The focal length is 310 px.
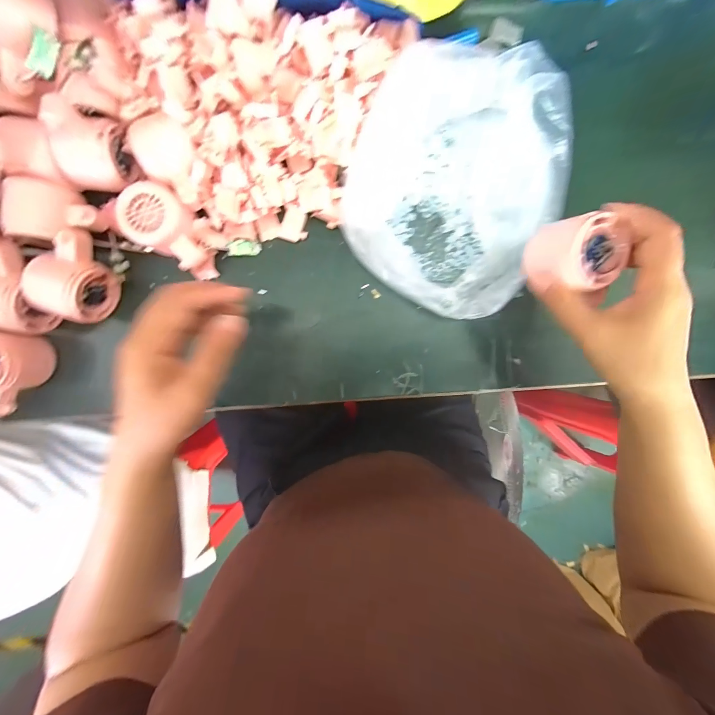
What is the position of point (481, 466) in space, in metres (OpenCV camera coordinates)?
(0.179, 0.157, 0.450)

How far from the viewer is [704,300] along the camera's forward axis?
50.1 cm

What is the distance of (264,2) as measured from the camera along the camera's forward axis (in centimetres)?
24.6

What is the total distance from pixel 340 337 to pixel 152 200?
0.731 feet

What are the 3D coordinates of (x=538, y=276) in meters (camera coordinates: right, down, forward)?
(0.150, -0.067, 0.259)

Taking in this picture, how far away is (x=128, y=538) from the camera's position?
25.2 cm

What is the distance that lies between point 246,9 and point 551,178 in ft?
0.984

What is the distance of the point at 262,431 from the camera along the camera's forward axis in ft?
1.455

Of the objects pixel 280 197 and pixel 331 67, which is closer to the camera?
pixel 331 67

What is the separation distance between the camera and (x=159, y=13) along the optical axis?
26.1cm

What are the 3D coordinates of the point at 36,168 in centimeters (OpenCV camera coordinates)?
(-29.2, -17.2, 28.4)

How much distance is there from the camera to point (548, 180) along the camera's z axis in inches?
11.78

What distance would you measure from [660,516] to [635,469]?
0.132 feet

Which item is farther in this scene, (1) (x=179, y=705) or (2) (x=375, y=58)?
(2) (x=375, y=58)

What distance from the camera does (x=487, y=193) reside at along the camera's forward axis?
32.8 centimetres

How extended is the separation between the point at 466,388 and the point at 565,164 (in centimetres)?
23.5

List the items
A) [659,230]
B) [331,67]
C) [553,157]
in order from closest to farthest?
[659,230] → [331,67] → [553,157]

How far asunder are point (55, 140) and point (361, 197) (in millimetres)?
283

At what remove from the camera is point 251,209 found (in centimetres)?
31.7

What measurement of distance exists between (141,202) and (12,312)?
6.27 inches

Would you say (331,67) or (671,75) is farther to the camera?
(671,75)

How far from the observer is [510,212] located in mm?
320

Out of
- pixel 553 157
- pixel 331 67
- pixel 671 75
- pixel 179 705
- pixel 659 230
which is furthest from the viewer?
pixel 671 75
